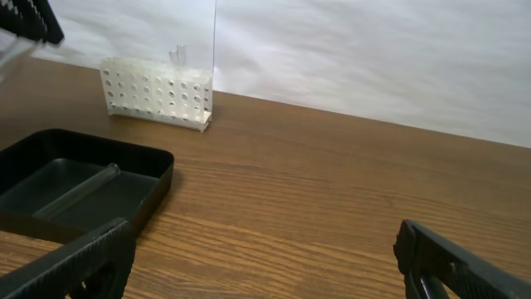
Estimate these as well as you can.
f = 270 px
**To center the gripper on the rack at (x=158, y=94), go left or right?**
left

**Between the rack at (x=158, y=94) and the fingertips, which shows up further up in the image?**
the rack at (x=158, y=94)

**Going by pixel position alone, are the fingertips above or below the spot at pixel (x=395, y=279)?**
above

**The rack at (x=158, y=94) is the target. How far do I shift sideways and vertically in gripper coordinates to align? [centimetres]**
19.0 left / 6.0 down

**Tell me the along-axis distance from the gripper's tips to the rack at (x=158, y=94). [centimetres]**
38.2

